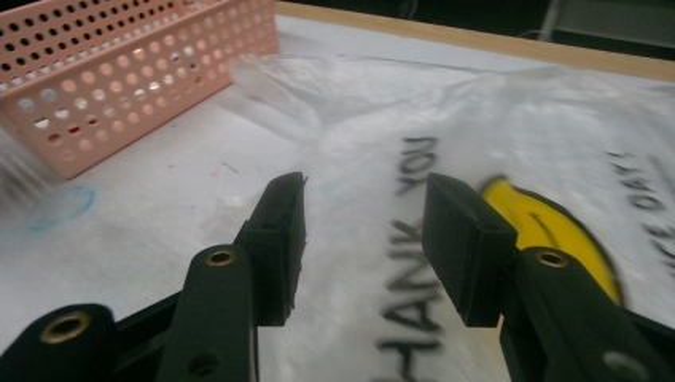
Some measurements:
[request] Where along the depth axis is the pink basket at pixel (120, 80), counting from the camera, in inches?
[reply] Approximately 11.2 in.
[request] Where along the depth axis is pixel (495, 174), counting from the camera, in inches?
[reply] Approximately 9.7 in.
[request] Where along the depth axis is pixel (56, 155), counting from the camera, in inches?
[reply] Approximately 10.6 in.
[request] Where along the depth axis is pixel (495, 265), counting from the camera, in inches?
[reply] Approximately 2.8 in.
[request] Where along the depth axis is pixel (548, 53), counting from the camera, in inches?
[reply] Approximately 16.1 in.
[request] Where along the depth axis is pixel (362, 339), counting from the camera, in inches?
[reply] Approximately 6.9 in.
